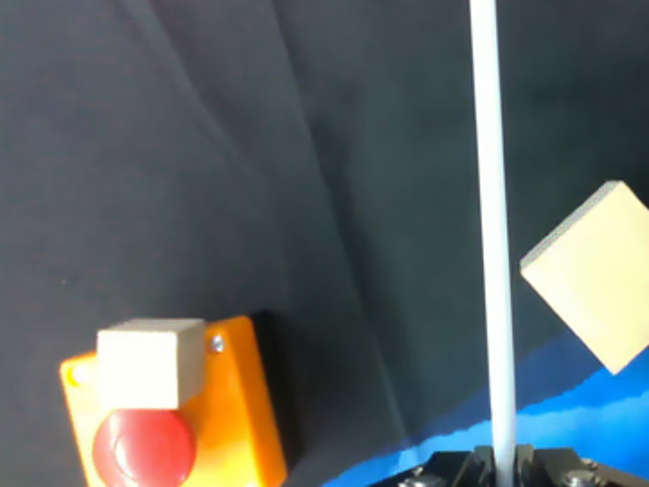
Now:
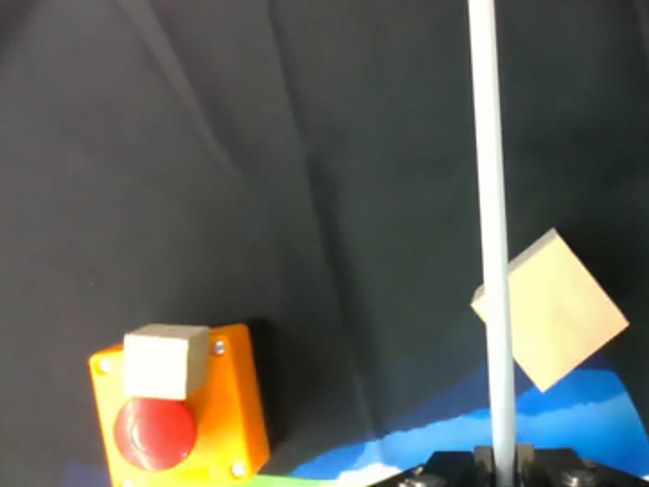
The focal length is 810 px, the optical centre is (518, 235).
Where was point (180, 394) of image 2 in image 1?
[172, 402]
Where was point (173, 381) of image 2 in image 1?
[161, 386]
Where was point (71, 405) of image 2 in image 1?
[48, 429]
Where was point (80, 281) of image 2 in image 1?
[50, 280]
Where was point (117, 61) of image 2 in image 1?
[80, 16]
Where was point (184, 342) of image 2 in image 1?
[172, 336]
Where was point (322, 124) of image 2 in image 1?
[327, 76]
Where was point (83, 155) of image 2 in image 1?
[46, 130]
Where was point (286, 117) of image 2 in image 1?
[284, 70]
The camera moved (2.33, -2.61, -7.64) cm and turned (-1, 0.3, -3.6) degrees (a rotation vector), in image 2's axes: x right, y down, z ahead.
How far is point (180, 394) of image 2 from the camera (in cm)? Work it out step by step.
Match in image 1: (172, 402)
Lens distortion: small
With the camera's turn undone = (172, 402) rotated by (1, -0.3, 3.6) degrees = (159, 366)
Disparity in y = 366 - 394 = -28 px
Pixels from centre = 366 - 235 = 131 px
Depth = (focal length × move down - pixels from centre × move ahead) / disparity = (810 × (-2.61) - 131 × (-7.64)) / (-28) = (-2114.1 - (-1000.84)) / (-28) = -1113.26 / (-28) = 39.8 cm
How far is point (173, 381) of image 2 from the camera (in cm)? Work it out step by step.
Match in image 1: (161, 386)
Lens distortion: small
With the camera's turn undone = (161, 386) rotated by (1, -0.3, 3.6) degrees = (149, 349)
Disparity in y = 349 - 381 = -32 px
Pixels from centre = 349 - 235 = 114 px
Depth = (focal length × move down - pixels from centre × move ahead) / disparity = (810 × (-2.61) - 114 × (-7.64)) / (-32) = (-2114.1 - (-870.96)) / (-32) = -1243.14 / (-32) = 38.8 cm
